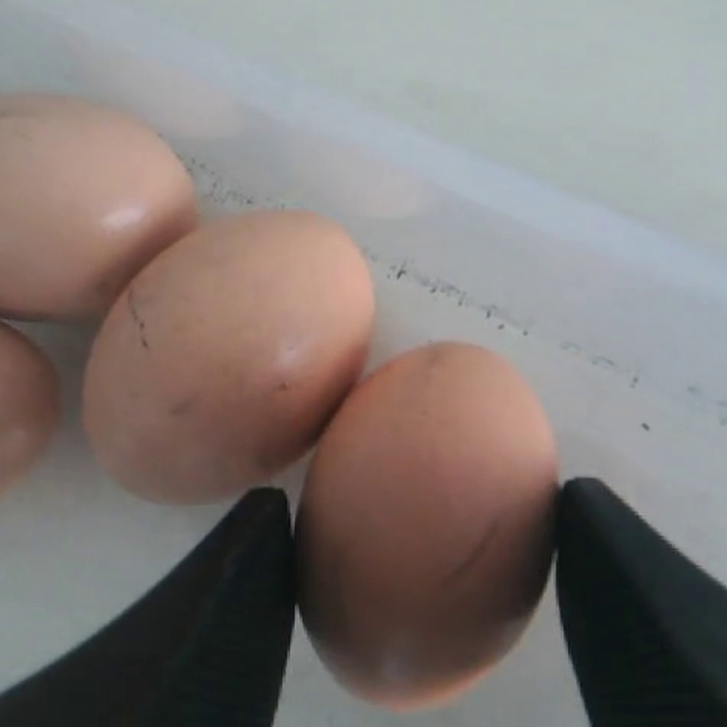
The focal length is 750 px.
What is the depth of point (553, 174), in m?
0.165
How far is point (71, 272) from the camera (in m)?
0.130
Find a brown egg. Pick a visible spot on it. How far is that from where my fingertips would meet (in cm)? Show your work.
Where the fingertips would meet: pixel (422, 542), depth ≈ 12.0 cm
Brown egg: pixel (426, 513), depth ≈ 10.1 cm
Ahead = object depth - fingertip depth = 10.1 - 12.0 = -1.9 cm
Right of the fingertips ≈ 0.0 cm
Down from the fingertips ≈ -0.9 cm
Straight-line distance = √(ahead² + right² + down²) = √((-1.9)² + 0.0² + (-0.9)²) = 2.1 cm
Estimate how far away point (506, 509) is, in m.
0.103
